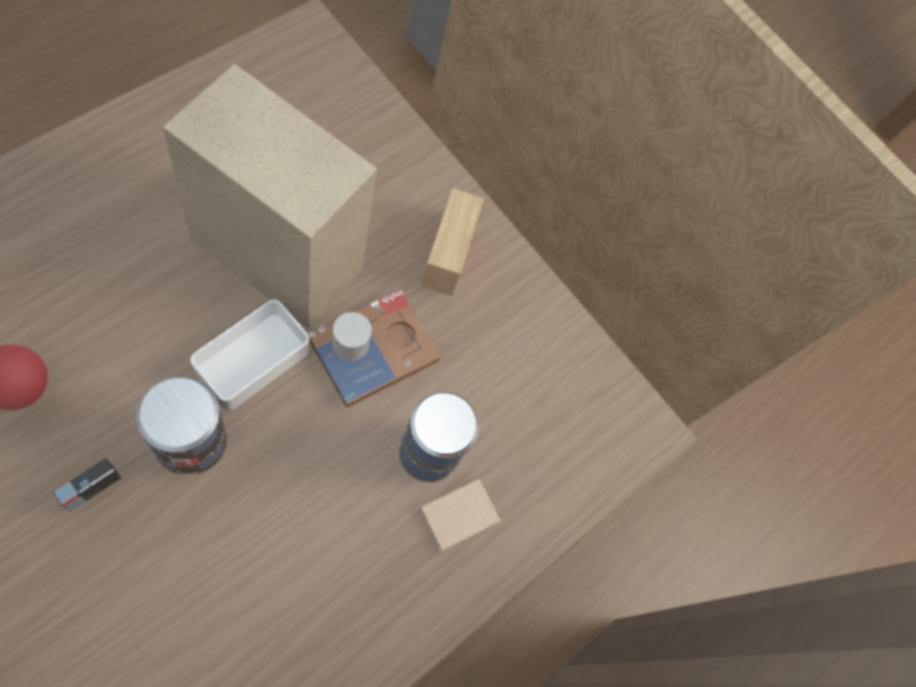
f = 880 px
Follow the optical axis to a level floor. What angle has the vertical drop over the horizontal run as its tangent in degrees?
67°

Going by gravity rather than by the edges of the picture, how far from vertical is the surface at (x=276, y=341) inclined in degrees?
90°

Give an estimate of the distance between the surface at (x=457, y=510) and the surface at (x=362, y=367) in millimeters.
185 mm

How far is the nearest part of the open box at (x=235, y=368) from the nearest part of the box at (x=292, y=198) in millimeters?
8 mm

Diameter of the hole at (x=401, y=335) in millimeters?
33 mm

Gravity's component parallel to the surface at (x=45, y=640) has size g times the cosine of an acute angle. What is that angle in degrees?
90°

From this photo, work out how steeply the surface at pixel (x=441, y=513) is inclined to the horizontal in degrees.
0°

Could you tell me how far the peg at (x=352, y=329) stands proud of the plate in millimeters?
42 mm

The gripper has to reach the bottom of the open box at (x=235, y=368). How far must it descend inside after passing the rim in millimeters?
37 mm

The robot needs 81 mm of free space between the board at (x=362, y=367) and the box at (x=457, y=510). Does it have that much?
yes

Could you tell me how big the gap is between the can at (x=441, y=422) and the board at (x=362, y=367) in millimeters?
53 mm

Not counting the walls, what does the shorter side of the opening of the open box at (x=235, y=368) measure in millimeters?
60 mm

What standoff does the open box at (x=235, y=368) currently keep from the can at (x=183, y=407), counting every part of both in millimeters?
10 mm

